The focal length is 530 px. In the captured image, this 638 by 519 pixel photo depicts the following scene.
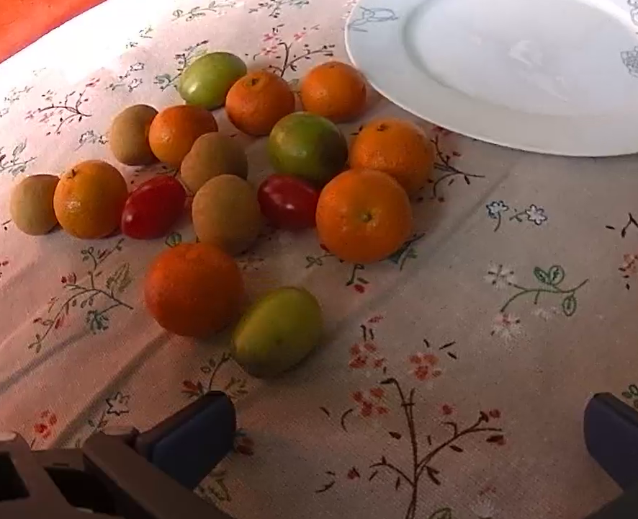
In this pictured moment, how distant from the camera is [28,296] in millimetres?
204

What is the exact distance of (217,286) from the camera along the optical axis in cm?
16.9

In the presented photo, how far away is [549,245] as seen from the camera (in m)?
0.185

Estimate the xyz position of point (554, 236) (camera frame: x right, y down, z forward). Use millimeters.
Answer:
(88, -9, 187)

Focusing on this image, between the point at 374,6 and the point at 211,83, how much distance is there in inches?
4.21

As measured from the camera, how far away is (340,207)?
0.176 meters

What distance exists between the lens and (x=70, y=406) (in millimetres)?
169

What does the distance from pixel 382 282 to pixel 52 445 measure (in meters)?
0.129

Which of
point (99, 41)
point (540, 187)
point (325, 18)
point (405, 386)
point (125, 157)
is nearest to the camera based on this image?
point (405, 386)

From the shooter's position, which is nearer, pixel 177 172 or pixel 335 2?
pixel 177 172

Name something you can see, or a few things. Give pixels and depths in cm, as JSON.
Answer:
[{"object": "orange", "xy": [193, 288], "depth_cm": 16.6}, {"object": "white plate", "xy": [532, 52], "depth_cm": 25.1}]

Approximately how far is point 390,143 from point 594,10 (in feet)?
0.626

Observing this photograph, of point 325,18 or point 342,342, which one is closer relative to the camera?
point 342,342

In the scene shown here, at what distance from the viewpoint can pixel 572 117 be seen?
0.697 ft

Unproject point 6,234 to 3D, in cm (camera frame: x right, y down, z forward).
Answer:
(-15.4, -1.3, 23.0)

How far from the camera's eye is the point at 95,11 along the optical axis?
37.0cm

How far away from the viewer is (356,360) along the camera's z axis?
0.167 metres

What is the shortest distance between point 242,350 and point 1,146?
0.229 m
